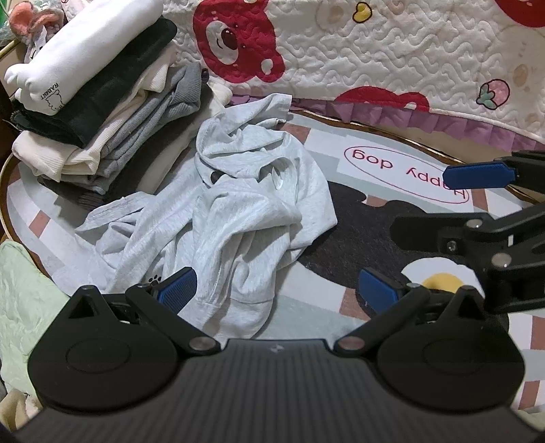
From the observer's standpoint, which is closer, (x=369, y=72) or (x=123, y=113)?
(x=123, y=113)

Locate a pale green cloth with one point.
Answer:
[24,290]

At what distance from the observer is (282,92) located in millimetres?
521

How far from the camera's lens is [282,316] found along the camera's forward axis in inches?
12.12

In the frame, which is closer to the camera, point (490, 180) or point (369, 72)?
point (490, 180)

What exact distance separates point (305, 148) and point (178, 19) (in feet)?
1.482

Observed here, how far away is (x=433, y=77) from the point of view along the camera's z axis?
13.30 inches

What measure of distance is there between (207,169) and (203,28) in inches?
13.93

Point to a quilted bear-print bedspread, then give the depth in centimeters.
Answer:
(375,51), 35.9 centimeters

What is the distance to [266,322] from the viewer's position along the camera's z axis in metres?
0.305

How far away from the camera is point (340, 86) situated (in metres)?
0.449

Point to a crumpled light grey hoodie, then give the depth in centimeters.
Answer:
(238, 218), 26.0 centimeters

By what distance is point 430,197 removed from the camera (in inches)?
15.71

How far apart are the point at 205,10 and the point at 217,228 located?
486 millimetres

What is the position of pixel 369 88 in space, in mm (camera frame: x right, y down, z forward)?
(179, -236, 423)

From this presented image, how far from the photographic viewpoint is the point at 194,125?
0.467m

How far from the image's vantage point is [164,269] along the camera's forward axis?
0.293 meters

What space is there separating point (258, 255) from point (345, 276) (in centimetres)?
13.3

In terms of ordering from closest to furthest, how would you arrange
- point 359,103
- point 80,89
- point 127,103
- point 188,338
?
point 188,338 < point 80,89 < point 127,103 < point 359,103

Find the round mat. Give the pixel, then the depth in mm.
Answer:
(341, 307), 310 mm

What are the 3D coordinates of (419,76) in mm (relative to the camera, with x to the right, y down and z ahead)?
(255, -239, 351)
